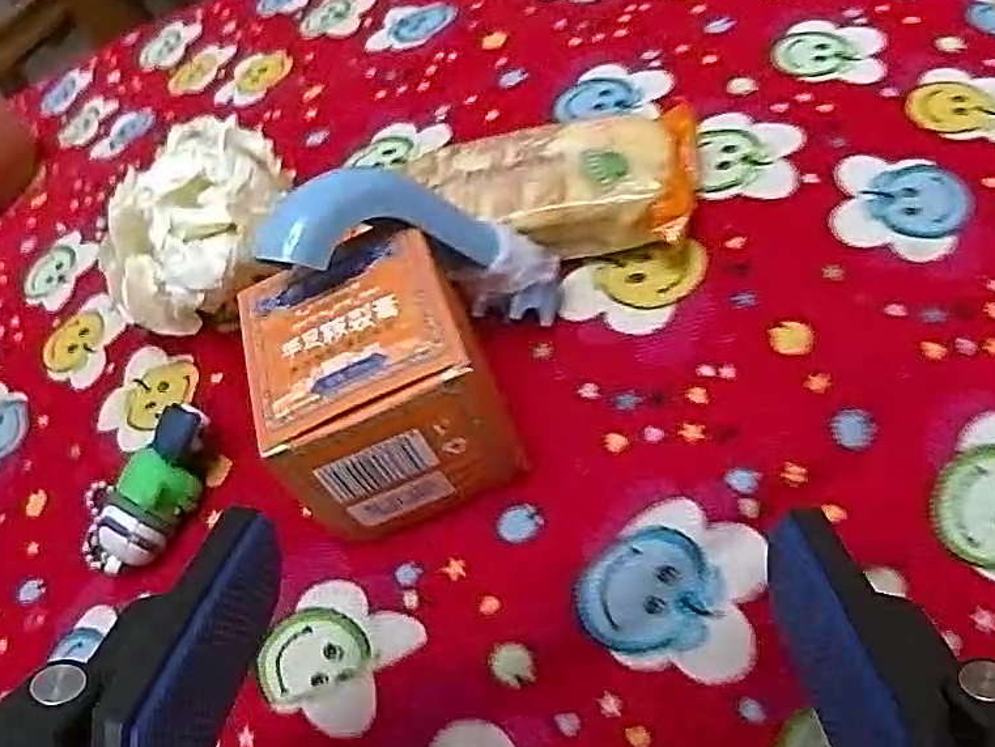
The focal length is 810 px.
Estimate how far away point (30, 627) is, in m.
0.181
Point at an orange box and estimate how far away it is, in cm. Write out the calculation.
Location: (378, 411)
Edges: (256, 432), (476, 343)
Apparent size = √((476 − 256)² + (432 − 343)²) = 237 px
Physical size ≈ 4.5 cm
Distance from the camera = focal length × physical size / apparent size = 810 × 4.5 / 237 = 15.4 cm
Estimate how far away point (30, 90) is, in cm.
41.3
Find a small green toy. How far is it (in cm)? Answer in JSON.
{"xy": [160, 487], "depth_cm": 18.1}
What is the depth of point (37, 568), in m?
0.194
